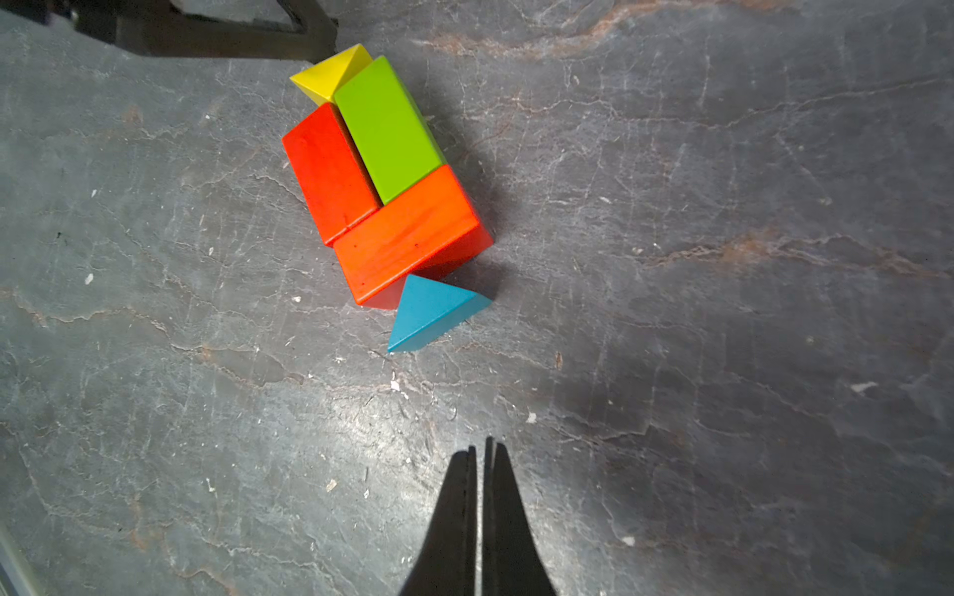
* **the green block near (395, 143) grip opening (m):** 0.031
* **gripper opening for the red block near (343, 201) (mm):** 31
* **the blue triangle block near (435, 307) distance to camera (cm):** 12.7
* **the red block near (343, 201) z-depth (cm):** 14.6
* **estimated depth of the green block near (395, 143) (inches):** 5.6
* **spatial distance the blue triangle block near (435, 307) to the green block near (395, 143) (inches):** 2.7
